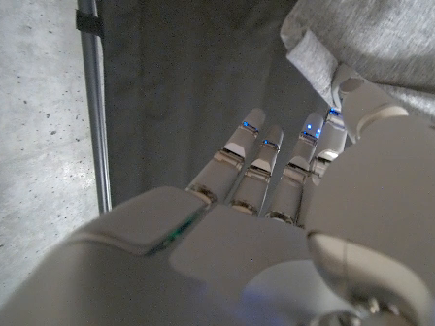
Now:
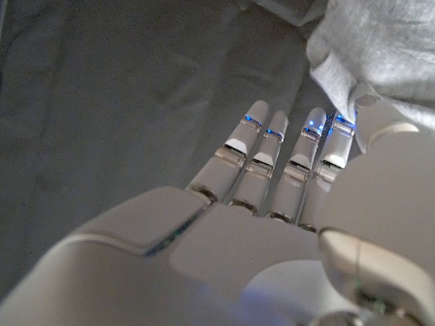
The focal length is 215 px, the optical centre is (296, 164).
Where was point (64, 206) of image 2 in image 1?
[167, 134]
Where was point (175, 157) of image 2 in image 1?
[250, 81]
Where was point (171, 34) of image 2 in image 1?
out of view
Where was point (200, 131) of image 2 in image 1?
[270, 52]
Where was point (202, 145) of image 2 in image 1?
[272, 66]
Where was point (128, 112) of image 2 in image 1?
[206, 42]
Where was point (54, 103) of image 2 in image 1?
[145, 43]
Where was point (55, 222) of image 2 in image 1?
[163, 148]
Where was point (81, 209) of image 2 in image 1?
[180, 135]
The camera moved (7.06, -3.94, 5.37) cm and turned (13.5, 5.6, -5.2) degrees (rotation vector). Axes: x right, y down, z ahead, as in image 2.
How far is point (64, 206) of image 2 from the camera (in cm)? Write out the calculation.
Same point in image 1: (167, 134)
Lens distortion: small
Without the rotation = (167, 134) rotated by (-13.5, -5.6, 5.2) degrees = (139, 171)
Disparity in x = 139 - 64 = 75 px
Pixels from centre = 139 - 296 = -157 px
Depth = (focal length * move right - pixels from centre * move ahead) / disparity = (215 * 7.06 - (-157) * 5.37) / 75 = (1517.9 - (-843.09)) / 75 = 2360.99 / 75 = 31.5 cm
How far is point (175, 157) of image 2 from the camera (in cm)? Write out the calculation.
Same point in image 1: (250, 81)
Lens distortion: small, but non-square pixels can throw off triangulation
Depth ~ 30.4 cm
